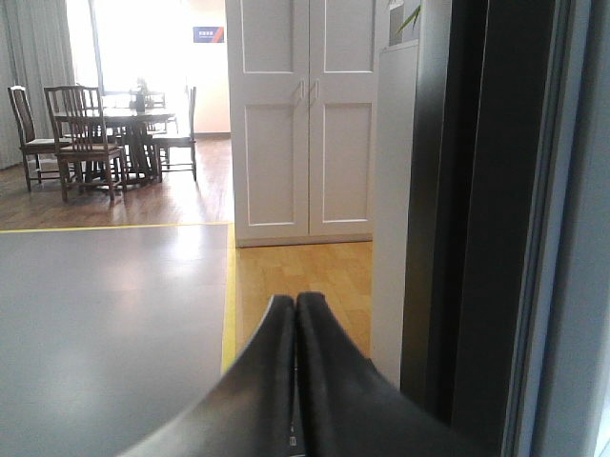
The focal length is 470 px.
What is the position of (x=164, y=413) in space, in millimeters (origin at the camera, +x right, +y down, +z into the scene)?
(-400, 628, 1468)

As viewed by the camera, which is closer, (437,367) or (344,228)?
(437,367)

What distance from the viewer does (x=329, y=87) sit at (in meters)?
2.35

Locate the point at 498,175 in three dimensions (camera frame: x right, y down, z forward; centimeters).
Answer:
(11.9, -2.2, 27.0)

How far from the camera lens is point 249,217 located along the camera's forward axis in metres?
2.50

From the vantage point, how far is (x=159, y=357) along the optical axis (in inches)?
66.95

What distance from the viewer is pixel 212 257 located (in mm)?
2478

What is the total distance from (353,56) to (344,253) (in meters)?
1.00

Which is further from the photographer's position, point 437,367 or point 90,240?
point 90,240

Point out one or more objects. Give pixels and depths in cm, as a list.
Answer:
- white panelled cabinet [300, 120]: 238.5 cm

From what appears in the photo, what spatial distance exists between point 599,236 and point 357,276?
196.4cm

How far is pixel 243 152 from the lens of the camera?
2404 millimetres

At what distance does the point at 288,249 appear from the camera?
2.51m

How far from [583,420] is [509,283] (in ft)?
0.29

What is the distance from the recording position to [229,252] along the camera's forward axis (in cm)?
251.8

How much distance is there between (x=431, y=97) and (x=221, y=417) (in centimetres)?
28.8

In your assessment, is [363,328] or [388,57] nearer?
[388,57]

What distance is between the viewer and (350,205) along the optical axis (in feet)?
8.34
